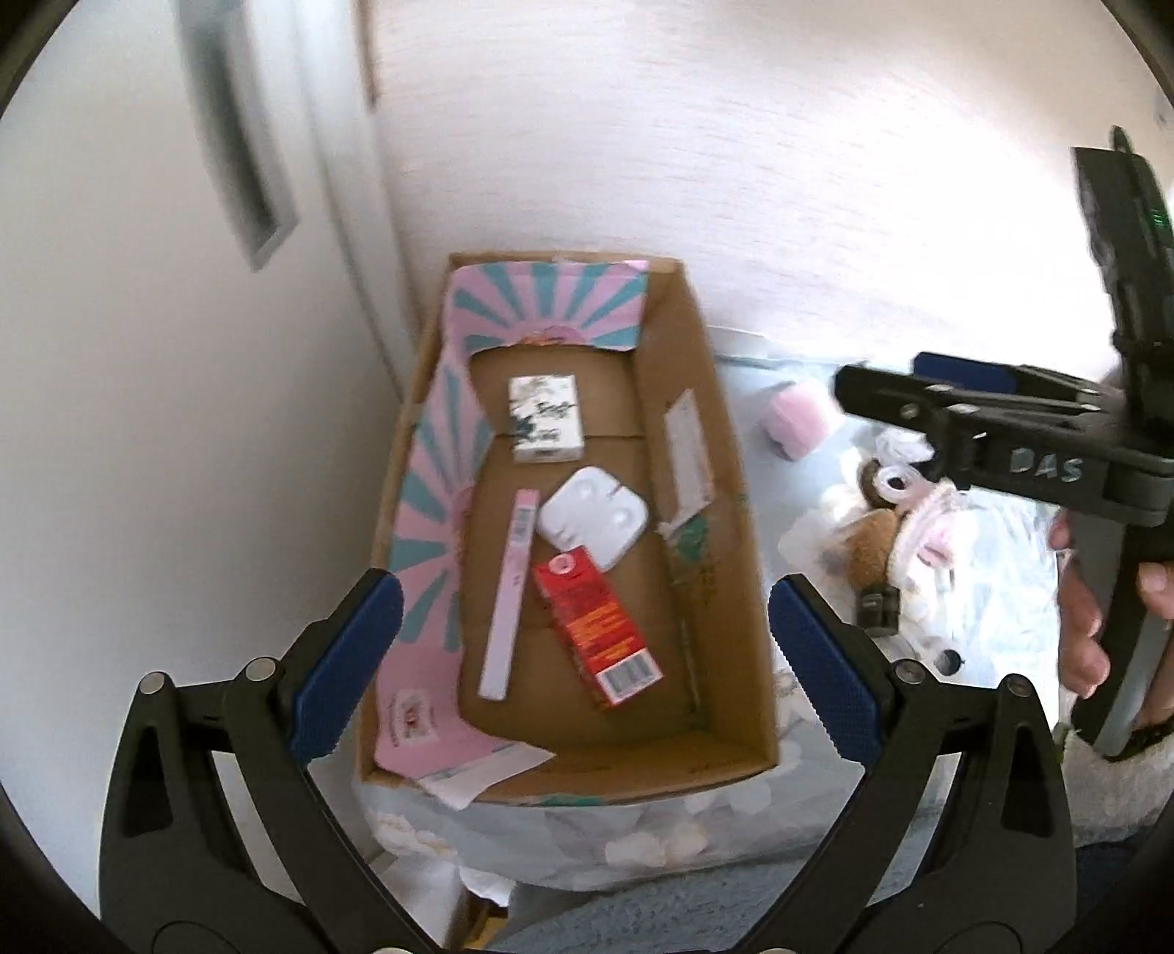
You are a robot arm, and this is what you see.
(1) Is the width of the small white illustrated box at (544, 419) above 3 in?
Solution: No.
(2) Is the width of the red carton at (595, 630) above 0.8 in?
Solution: Yes.
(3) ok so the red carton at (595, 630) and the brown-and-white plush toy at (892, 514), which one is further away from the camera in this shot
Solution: The brown-and-white plush toy.
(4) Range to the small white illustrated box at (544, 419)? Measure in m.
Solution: 0.366 m.
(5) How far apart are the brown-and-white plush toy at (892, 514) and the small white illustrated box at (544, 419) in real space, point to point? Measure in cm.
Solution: 31.6 cm.
